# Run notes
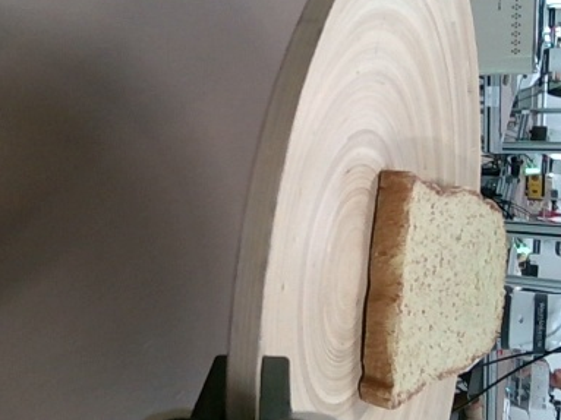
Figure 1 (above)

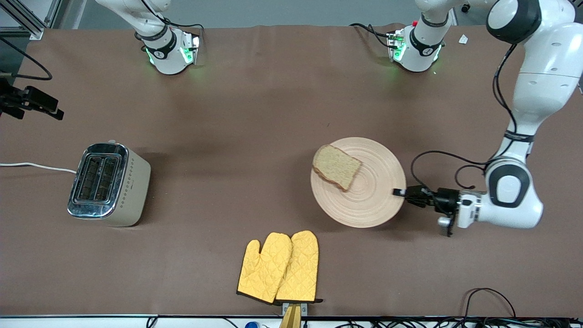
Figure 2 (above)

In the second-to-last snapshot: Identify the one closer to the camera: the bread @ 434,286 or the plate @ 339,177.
the plate
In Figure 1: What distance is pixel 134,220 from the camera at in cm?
31.7 centimetres
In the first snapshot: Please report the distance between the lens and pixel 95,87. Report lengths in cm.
28.5 centimetres
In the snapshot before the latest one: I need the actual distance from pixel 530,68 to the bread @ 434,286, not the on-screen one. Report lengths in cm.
68.4 centimetres
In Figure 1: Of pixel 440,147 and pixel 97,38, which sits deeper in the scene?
pixel 440,147
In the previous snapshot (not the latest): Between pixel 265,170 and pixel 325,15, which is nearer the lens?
pixel 265,170
